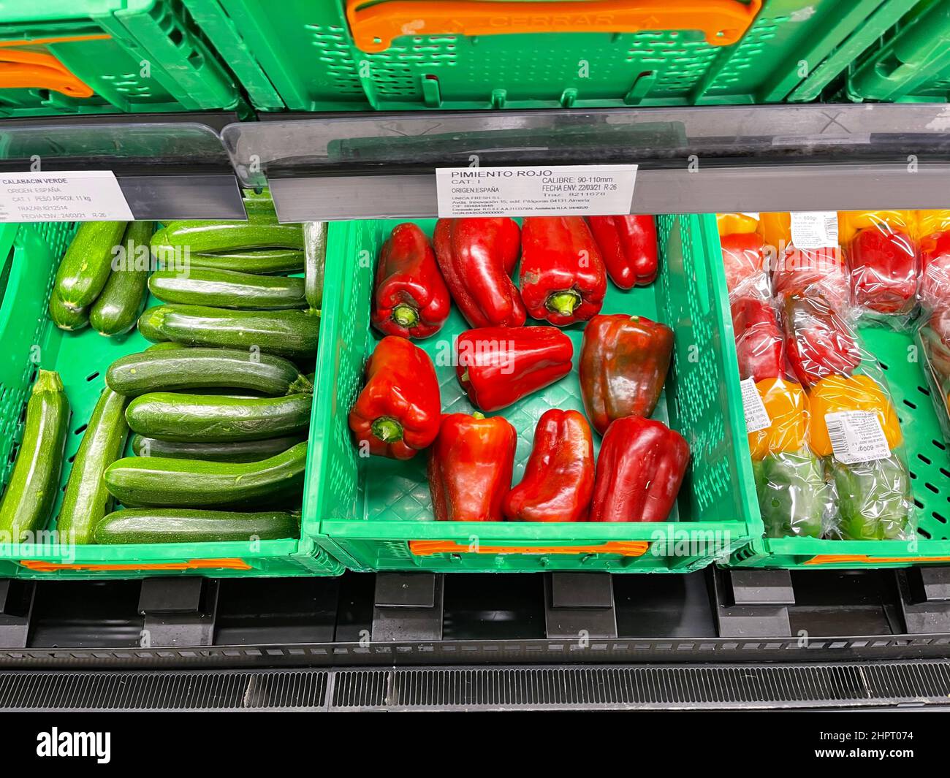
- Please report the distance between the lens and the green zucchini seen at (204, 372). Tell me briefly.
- The depth is 88 centimeters.
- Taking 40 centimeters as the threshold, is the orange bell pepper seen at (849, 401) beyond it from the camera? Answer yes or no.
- yes
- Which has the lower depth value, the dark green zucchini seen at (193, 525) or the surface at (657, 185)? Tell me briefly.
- Should be the surface at (657, 185).
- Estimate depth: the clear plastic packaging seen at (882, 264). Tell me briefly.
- About 94 centimeters.
